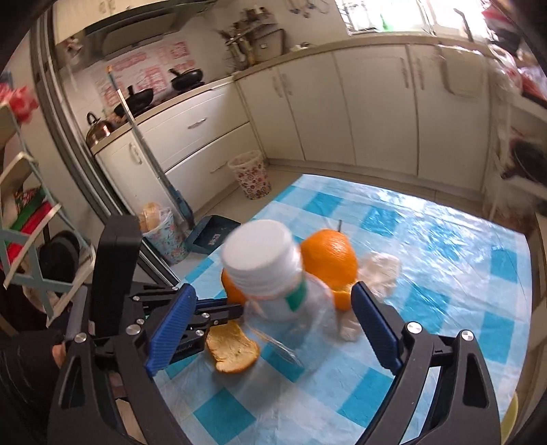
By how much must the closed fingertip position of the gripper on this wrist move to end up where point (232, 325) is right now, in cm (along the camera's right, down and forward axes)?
(-4.9, 7.4, 9.2)

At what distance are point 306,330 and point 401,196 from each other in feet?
0.99

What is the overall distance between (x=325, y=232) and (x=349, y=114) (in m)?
0.93

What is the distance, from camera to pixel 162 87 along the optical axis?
1.23 metres

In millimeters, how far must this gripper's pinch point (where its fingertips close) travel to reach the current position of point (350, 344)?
125

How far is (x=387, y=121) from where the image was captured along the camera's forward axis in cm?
79.2

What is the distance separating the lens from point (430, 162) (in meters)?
0.76

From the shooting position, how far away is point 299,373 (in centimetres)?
17.6

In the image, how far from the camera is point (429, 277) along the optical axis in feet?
0.66

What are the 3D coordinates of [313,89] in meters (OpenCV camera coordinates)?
(0.209, -0.740, 0.929)

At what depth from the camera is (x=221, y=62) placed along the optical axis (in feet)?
4.75

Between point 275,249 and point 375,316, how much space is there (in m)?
0.06

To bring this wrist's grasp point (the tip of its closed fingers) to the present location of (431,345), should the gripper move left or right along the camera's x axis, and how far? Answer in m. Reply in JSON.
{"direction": "right", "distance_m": 0.061}

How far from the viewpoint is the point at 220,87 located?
3.660ft

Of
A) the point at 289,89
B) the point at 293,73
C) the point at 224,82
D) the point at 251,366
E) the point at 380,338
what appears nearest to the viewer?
the point at 380,338

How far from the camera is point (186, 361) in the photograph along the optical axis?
0.21 metres

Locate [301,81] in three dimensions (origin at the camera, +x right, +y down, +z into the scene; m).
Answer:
(0.150, -0.797, 0.925)

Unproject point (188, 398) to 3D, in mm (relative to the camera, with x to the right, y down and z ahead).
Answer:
(-101, 198, 172)

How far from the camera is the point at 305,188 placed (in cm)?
41.8

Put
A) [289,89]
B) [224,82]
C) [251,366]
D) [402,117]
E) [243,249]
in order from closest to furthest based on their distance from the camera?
[243,249], [251,366], [402,117], [289,89], [224,82]

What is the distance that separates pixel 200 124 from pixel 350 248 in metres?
1.24

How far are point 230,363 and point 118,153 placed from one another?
1113mm

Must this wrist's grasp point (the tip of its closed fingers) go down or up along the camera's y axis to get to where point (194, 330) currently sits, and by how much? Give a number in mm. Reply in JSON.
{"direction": "down", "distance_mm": 48}

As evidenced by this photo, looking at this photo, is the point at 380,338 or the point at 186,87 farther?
the point at 186,87

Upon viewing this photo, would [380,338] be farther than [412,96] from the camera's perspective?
No

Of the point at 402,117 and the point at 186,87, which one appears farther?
the point at 186,87

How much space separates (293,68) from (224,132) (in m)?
0.61
